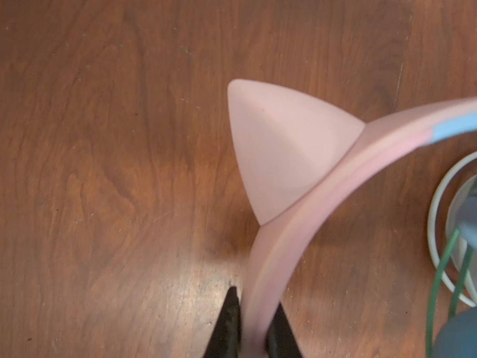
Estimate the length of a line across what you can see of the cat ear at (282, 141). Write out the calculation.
True size ≈ 4.5 cm
Opposite edges: (230, 82), (318, 181)
Size in pixels = √((318 − 230)² + (181 − 82)²) = 132 px
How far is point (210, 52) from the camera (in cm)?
17.9
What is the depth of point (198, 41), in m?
0.176
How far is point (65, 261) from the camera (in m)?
0.166
